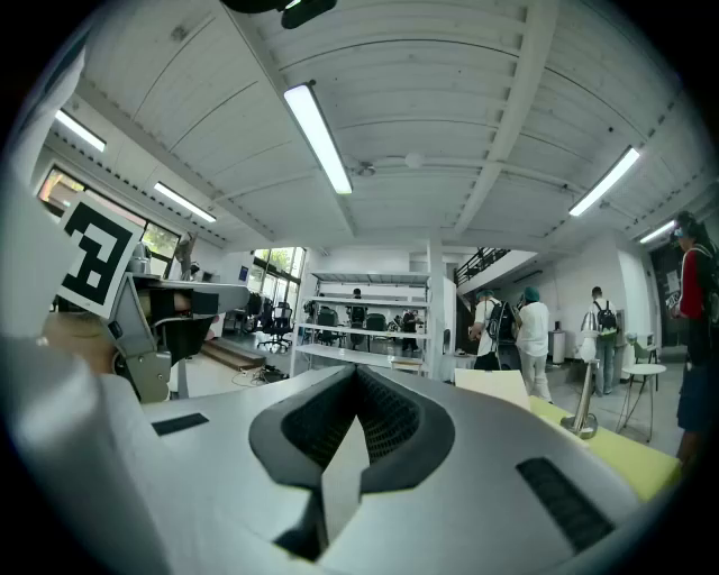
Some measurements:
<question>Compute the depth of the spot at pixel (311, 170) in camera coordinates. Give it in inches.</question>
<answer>Around 68 in</answer>
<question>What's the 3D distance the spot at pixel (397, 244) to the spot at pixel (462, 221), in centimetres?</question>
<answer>Around 123 cm</answer>
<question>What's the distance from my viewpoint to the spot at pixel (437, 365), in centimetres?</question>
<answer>Around 223 cm</answer>
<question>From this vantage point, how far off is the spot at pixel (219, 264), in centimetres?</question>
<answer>Around 400 cm</answer>
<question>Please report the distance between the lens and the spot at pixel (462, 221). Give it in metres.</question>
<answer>Around 2.43 m</answer>
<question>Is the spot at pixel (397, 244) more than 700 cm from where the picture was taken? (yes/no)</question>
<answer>No</answer>
